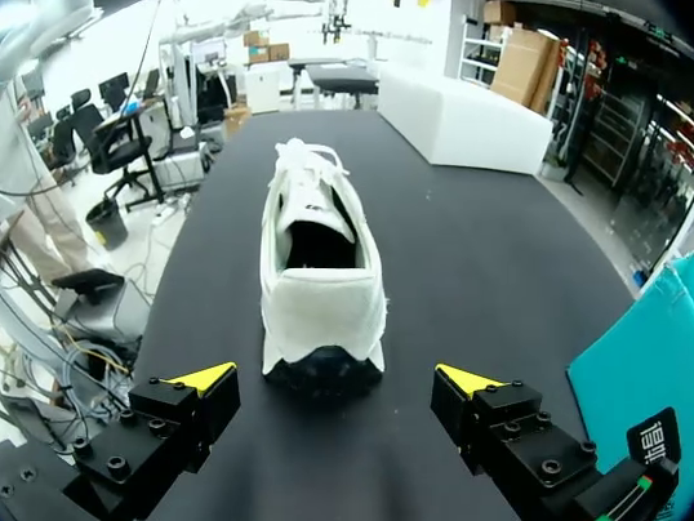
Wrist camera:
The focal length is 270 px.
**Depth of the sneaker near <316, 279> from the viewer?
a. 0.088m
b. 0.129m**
b

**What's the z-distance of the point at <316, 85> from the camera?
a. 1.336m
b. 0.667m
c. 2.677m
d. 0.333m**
a

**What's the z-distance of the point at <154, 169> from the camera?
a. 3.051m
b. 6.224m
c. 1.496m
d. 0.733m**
c

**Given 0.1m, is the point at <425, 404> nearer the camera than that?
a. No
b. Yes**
a

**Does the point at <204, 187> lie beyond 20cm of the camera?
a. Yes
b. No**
a

